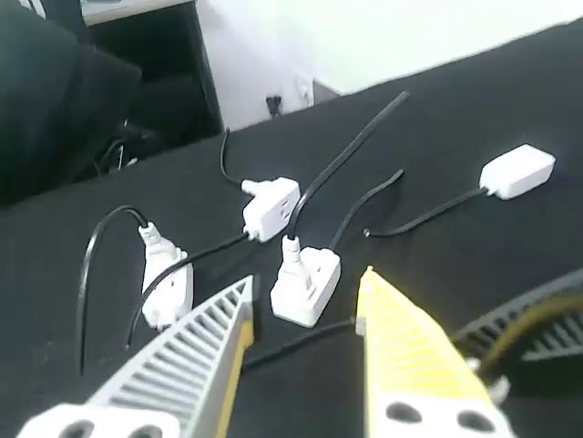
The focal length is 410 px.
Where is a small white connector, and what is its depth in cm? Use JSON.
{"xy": [268, 212], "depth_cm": 31.3}
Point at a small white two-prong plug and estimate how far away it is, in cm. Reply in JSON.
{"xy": [308, 276], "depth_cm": 25.0}
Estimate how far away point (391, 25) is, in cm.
102.8
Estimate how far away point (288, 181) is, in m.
0.330
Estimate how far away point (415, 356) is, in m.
0.091
